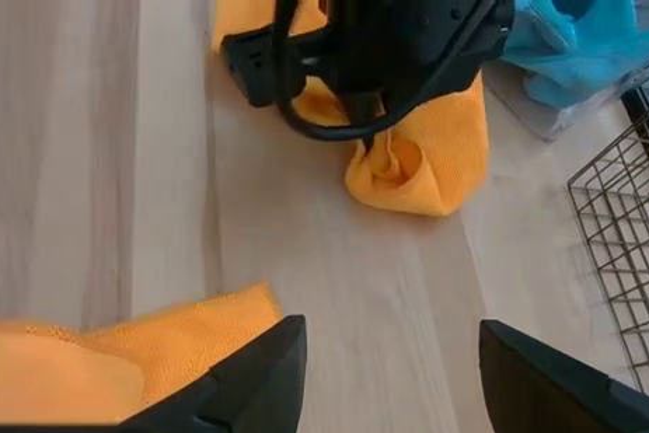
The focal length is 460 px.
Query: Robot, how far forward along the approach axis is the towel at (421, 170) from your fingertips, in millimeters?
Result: Approximately 205 millimeters.
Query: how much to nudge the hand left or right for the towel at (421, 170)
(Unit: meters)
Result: About 0.033 meters to the right.
